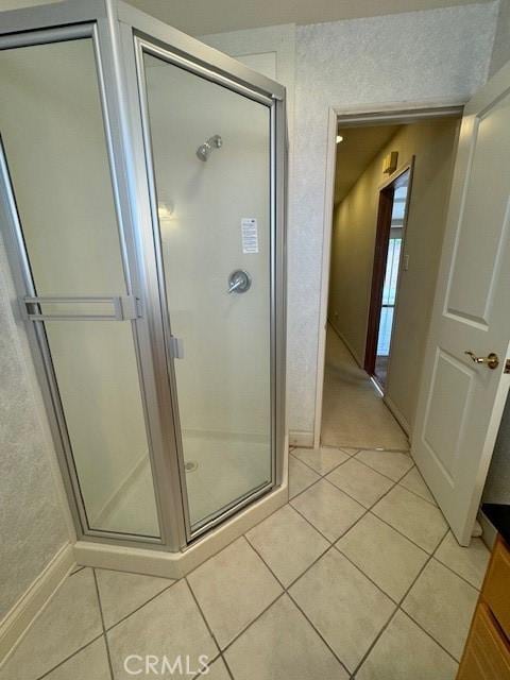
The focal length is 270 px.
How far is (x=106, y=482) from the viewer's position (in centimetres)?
132

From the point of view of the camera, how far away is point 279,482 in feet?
4.88

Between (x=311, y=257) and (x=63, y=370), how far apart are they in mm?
1425

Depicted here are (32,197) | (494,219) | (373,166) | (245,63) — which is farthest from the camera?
(373,166)

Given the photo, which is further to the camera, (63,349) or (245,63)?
(245,63)

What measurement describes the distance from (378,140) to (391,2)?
156 centimetres

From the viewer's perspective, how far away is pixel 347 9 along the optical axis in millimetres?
1298

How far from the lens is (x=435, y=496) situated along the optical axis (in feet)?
4.97

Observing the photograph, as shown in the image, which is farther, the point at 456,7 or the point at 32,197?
the point at 456,7

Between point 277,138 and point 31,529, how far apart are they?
1816 millimetres

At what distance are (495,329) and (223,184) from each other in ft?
4.82

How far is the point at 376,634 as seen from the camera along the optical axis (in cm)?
96

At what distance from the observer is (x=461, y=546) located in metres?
1.27

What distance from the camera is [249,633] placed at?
0.96 meters

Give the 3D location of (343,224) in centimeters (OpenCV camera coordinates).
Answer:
(158, -206, 480)

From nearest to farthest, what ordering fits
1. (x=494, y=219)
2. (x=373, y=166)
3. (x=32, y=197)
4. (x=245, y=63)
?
1. (x=32, y=197)
2. (x=494, y=219)
3. (x=245, y=63)
4. (x=373, y=166)

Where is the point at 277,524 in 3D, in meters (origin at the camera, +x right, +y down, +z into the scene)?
(0.12, 0.95, 1.38)

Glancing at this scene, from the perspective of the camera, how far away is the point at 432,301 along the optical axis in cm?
178

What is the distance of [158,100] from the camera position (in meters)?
0.98

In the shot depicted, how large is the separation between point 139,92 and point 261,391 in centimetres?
133

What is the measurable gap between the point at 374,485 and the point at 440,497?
0.33 meters

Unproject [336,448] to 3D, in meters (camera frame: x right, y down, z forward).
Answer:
(0.59, 0.80, 1.97)

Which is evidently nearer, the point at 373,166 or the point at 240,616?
the point at 240,616
